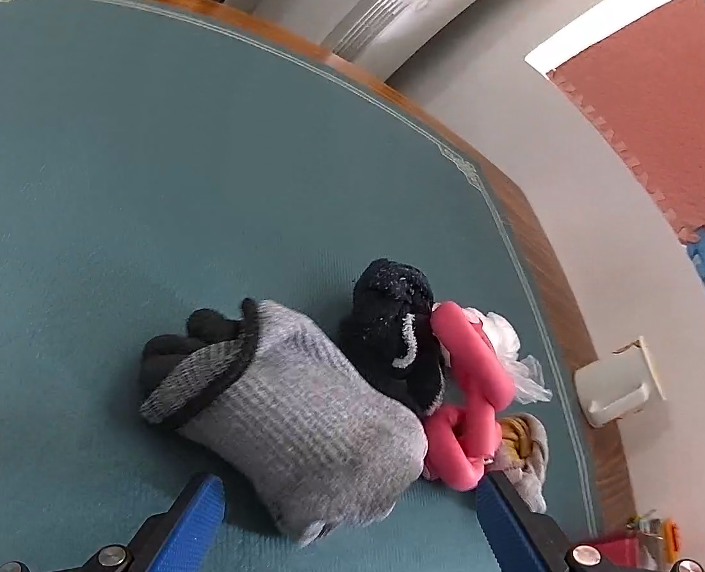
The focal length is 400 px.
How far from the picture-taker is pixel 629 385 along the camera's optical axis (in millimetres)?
345

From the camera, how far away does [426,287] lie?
195mm

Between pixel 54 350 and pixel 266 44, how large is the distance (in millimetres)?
416

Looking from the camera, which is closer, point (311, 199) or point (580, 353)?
point (311, 199)

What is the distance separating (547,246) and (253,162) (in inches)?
22.69

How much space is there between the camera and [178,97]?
0.245 m

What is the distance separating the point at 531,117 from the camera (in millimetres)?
818

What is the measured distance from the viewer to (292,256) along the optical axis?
0.725ft

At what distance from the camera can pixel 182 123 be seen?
232 mm

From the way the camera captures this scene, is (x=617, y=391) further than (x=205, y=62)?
Yes

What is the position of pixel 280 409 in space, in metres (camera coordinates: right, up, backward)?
(-0.021, -0.036, -0.110)

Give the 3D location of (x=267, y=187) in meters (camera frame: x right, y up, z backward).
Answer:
(-0.053, 0.064, -0.243)

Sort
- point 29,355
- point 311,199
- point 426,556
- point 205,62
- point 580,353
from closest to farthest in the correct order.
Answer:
point 29,355 < point 426,556 < point 311,199 < point 205,62 < point 580,353

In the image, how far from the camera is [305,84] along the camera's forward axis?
0.378m

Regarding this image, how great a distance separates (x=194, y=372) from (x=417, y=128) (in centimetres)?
49.0

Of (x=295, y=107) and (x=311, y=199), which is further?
(x=295, y=107)

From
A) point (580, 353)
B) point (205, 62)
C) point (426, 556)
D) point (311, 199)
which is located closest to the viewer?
point (426, 556)

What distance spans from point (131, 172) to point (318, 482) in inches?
7.19

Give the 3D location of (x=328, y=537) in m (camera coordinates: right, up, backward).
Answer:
(-0.010, -0.104, -0.139)

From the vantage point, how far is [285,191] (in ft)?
0.824

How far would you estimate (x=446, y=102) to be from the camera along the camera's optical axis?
1096mm

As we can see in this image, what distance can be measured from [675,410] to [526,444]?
0.420m

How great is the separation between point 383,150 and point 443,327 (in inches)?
10.39
